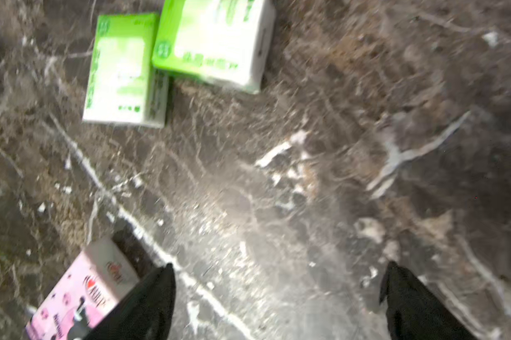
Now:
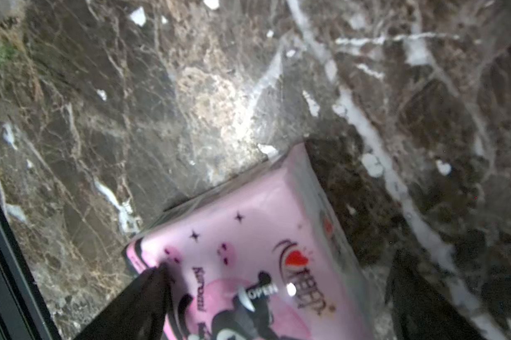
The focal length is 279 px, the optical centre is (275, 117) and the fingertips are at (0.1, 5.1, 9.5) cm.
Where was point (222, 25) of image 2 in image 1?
[73, 198]
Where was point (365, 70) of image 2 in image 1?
[124, 195]
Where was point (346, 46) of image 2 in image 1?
[116, 188]
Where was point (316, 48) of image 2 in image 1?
[107, 193]
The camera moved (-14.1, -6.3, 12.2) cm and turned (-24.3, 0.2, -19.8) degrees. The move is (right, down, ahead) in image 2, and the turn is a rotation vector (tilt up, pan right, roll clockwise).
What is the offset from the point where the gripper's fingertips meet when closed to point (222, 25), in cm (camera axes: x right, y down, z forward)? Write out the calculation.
Match in image 1: (73, 198)
Lens distortion: small
Corrected for the turn = (73, 198) rotated by (24.3, -0.2, 19.8) degrees = (72, 4)
Parallax in x = 72 - 222 = -150 px
Pixels from centre = 72 - 275 = -203 px
Depth = (focal length · move right - pixels from centre · move ahead) / parallax = (279 · (-14.1) - (-203) · 12.2) / (-150) = (-3933.9 - (-2476.6)) / (-150) = -1457.3 / (-150) = 9.7 cm
Right of the camera ≈ -1.8 cm
Down from the camera ≈ -3.0 cm
Offset = (right, down, depth) - fingertips = (-1.8, -3.0, 9.7) - (0.1, 5.1, 9.5) = (-1.9, -8.1, 0.2) cm
Would the fingertips close on that exact spot? no
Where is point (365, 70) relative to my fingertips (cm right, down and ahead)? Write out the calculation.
Match in image 1: (124, 195)
Lens distortion: small
Corrected for the turn = (124, 195) rotated by (24.3, -0.2, 19.8) degrees = (124, 20)
Parallax in x = 124 - 365 = -241 px
Pixels from centre = 124 - 275 = -151 px
Depth = (focal length · move right - pixels from centre · move ahead) / parallax = (279 · (-14.1) - (-151) · 12.2) / (-241) = (-3933.9 - (-1842.2)) / (-241) = -2091.7 / (-241) = 8.7 cm
Right of the camera = (x - centre x) · depth / focal length = (365 - 275) · 8.7 / 279 = 2.8 cm
Down from the camera = (y - centre y) · depth / focal length = (70 - 117) · 8.7 / 279 = -1.5 cm
Offset = (right, down, depth) - fingertips = (2.8, -1.5, 8.7) - (0.1, 5.1, 9.5) = (2.7, -6.6, -0.8) cm
Would the fingertips close on that exact spot? no
